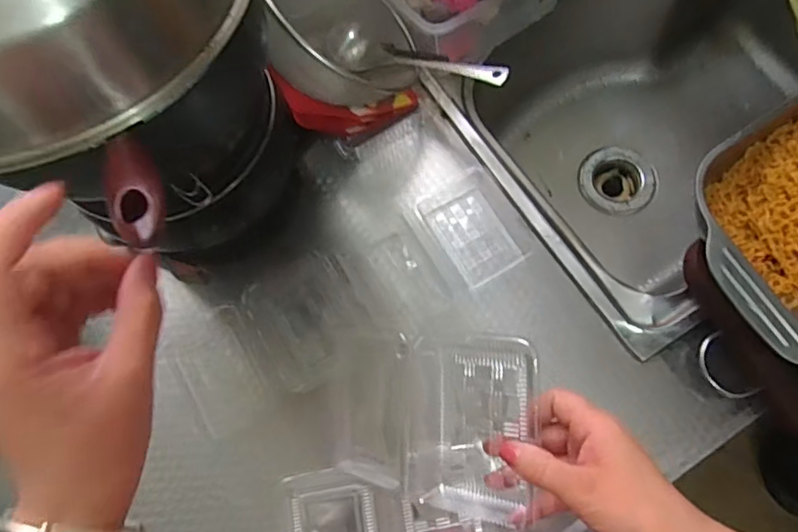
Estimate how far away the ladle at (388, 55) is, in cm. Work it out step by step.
Opposite edges: (329, 38), (502, 86)
Real span: about 18.5 cm
Apparent span = sqrt((502 - 329)^2 + (86 - 38)^2) = 180 px
Focal length: about 560 px
Depth = focal length * real span / apparent span = 560 * 18.5 / 180 = 57.6 cm
